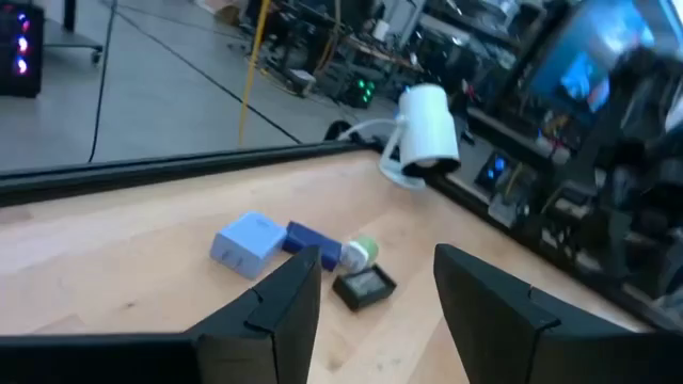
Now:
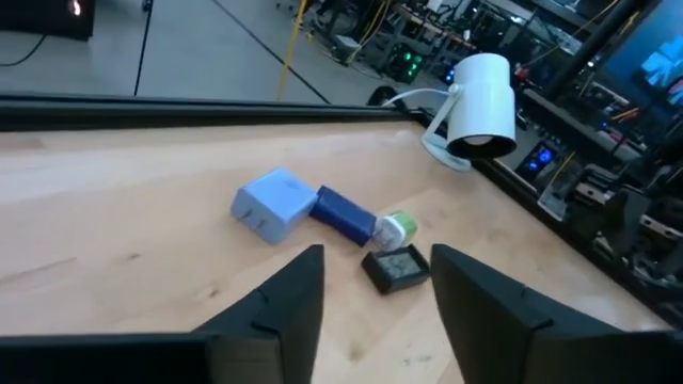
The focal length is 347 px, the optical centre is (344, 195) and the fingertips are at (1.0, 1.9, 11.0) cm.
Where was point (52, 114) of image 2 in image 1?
[35, 188]
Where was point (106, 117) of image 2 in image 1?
[86, 184]
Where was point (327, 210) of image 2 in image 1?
[297, 243]
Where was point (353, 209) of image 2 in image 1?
[320, 239]
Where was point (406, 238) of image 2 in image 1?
[369, 259]
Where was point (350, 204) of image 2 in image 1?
[317, 235]
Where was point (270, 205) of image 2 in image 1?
[245, 245]
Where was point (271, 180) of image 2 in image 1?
[244, 222]
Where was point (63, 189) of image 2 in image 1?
[55, 254]
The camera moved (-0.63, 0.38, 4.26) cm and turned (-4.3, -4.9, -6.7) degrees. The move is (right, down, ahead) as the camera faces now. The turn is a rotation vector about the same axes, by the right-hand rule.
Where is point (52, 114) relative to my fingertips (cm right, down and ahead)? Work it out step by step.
In image 1: (35, 188)
Lens distortion: small
Corrected for the turn = (35, 188) rotated by (4.3, 4.9, 6.7) degrees = (87, 131)
Shift in x = 87 - 52 = 35 px
Pixels from centre = 87 - 344 = -257 px
Depth = (focal length * move right - pixels from centre * move ahead) / shift = (347 * (-0.63) - (-257) * 4.26) / 35 = (-218.61 - (-1094.82)) / 35 = 876.21 / 35 = 25.0 cm
Right of the camera ~ -21.3 cm
Down from the camera ~ -5.9 cm
Offset = (right, down, depth) - fingertips = (-21.3, -5.9, 25.0) - (1.0, 1.9, 11.0) = (-22.3, -7.8, 14.0) cm
Between the fingers? no
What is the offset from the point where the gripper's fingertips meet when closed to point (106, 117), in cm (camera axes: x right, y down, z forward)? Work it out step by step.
In image 1: (86, 184)
Lens distortion: small
Corrected for the turn = (86, 184) rotated by (4.3, 4.9, 6.7) degrees = (132, 132)
Shift in x = 132 - 106 = 26 px
Pixels from centre = 132 - 344 = -212 px
Depth = (focal length * move right - pixels from centre * move ahead) / shift = (347 * (-0.63) - (-212) * 4.26) / 26 = (-218.61 - (-903.12)) / 26 = 684.51 / 26 = 26.3 cm
Right of the camera ~ -18.3 cm
Down from the camera ~ -6.0 cm
Offset = (right, down, depth) - fingertips = (-18.3, -6.0, 26.3) - (1.0, 1.9, 11.0) = (-19.3, -7.9, 15.3) cm
Between the fingers? no
